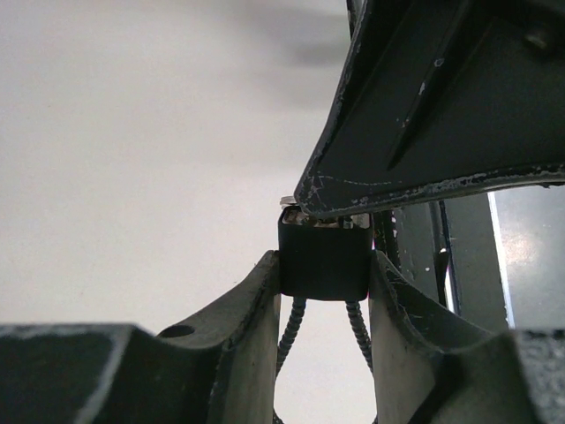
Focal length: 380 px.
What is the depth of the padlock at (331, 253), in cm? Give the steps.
Real span ≈ 3.2 cm
Endpoints: (279, 252), (370, 255)
Span in pixels = sqrt((370 - 279)^2 + (255 - 252)^2) = 91 px
Depth = focal length * real span / span in pixels = 380 * 3.2 / 91 = 13.4 cm
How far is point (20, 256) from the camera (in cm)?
28.5
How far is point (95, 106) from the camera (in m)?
0.314
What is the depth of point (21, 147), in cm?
29.4
